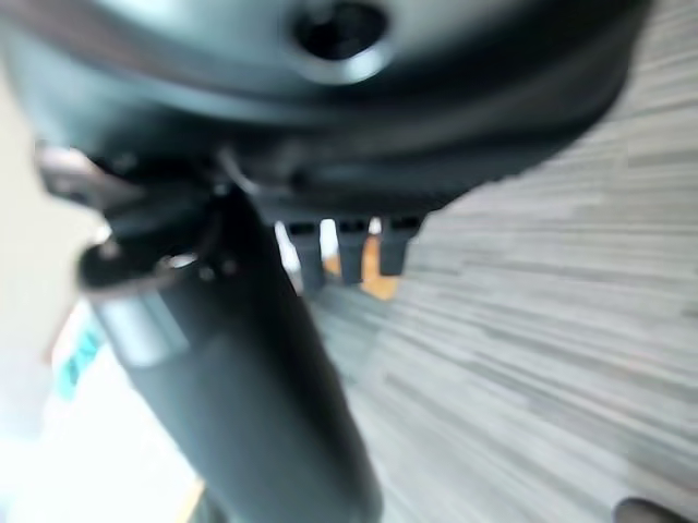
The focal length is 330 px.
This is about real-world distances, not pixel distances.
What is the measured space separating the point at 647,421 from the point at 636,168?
0.482m

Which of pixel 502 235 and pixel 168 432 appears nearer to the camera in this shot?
pixel 168 432

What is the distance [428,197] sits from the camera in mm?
78

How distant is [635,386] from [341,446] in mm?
678

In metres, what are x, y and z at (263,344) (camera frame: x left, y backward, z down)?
(0.021, -0.080, 0.017)

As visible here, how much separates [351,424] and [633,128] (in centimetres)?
91.2

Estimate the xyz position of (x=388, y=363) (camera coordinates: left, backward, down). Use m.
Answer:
(-0.126, -1.003, 0.270)

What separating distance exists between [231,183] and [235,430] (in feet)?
0.202

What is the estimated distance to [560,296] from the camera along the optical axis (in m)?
0.693

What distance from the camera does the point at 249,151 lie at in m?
0.061

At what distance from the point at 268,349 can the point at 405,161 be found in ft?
0.175

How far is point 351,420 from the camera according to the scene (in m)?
0.106

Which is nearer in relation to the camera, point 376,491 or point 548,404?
point 376,491

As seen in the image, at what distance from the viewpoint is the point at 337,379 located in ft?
0.338

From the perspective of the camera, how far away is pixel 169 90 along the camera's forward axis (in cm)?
4.9

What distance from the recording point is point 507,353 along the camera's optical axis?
0.743m

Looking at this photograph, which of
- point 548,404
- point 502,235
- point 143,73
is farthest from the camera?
point 502,235

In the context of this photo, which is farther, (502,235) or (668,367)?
(502,235)

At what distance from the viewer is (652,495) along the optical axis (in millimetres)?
491

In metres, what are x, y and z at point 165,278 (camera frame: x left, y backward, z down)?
(0.039, -0.070, 0.001)

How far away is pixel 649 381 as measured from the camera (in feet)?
1.773

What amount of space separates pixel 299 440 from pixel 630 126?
0.934m

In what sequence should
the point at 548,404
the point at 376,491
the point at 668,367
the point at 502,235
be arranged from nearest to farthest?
the point at 376,491 → the point at 668,367 → the point at 548,404 → the point at 502,235
